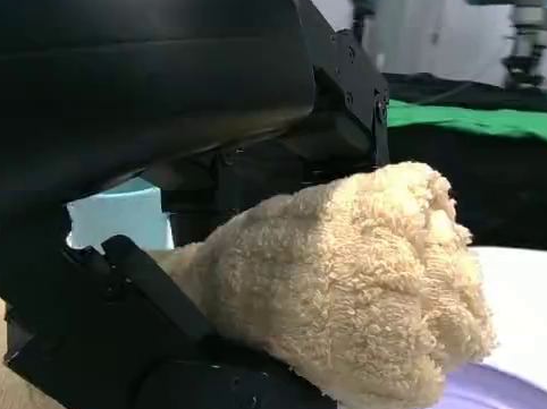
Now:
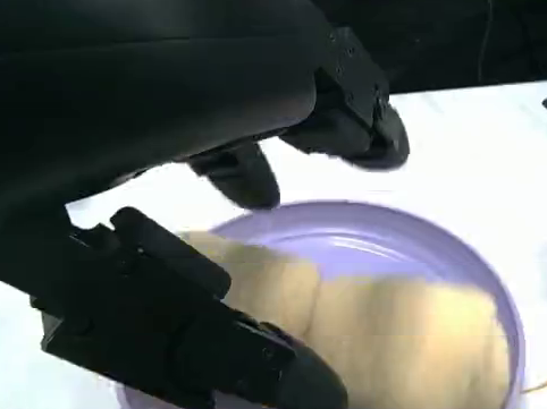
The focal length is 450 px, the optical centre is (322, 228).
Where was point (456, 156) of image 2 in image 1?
out of view
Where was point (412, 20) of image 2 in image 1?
[519, 177]
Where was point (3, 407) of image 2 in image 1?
out of view
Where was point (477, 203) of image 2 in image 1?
out of view
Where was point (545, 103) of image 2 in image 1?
out of view
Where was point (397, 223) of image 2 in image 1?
[531, 407]
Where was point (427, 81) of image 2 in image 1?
[525, 236]
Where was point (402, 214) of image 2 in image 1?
[537, 397]
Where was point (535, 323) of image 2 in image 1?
out of view
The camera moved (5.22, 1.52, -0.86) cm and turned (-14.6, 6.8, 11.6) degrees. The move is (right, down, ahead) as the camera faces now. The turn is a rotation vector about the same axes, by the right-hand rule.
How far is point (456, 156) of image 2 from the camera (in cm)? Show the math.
Same point in image 1: out of view, so can't triangulate
Depth by eye: about 40.5 cm
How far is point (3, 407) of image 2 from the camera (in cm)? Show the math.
Same point in image 1: out of view, so can't triangulate
Depth by eye: about 22.2 cm
